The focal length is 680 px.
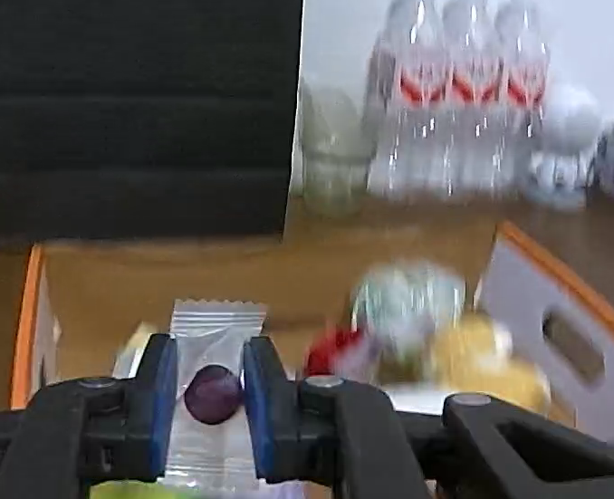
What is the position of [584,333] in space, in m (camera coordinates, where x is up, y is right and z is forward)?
(-0.055, 0.176, 0.400)

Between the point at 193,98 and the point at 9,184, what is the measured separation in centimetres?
16.5

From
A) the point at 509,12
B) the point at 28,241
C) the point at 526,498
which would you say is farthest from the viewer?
the point at 509,12

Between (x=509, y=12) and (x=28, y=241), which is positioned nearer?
(x=28, y=241)

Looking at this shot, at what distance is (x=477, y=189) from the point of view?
747 mm

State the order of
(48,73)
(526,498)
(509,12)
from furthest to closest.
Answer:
1. (509,12)
2. (48,73)
3. (526,498)

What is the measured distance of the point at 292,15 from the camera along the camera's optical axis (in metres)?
0.51

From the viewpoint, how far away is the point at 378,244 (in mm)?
459

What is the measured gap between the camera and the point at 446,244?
47.9 centimetres

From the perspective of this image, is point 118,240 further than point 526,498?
Yes

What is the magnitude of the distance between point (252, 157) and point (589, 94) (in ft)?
1.33

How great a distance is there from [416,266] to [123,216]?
0.25 m

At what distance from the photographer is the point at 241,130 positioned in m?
0.55

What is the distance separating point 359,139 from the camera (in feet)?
2.18

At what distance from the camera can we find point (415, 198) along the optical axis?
711mm

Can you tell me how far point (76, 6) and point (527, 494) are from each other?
19.37 inches

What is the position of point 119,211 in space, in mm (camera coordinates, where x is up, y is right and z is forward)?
(31, -155, 544)

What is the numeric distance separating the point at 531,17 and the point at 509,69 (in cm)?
6.4

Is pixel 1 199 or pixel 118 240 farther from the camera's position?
pixel 118 240

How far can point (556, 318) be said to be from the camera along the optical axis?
1.404 ft

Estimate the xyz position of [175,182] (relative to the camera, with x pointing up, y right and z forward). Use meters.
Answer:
(0.055, -0.108, 0.549)

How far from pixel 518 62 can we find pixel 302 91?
23.0 centimetres

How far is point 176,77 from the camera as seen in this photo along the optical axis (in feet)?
1.68
